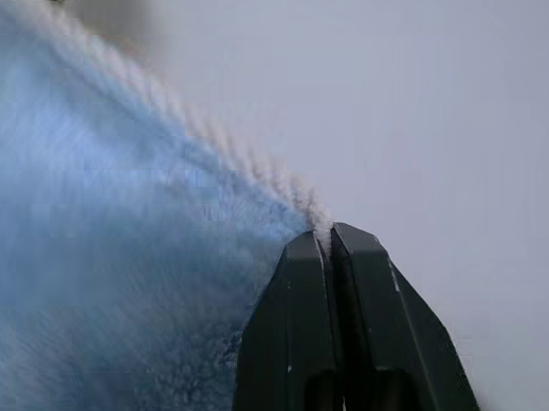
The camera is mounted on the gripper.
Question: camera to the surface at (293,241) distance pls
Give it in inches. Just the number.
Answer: 3.4

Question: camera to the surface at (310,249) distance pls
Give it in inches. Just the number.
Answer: 3.3

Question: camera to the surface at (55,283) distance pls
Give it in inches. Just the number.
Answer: 4.2

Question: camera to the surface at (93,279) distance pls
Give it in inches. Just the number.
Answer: 4.1

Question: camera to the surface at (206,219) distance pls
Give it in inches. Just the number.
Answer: 4.0

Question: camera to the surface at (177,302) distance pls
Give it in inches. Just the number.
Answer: 3.9

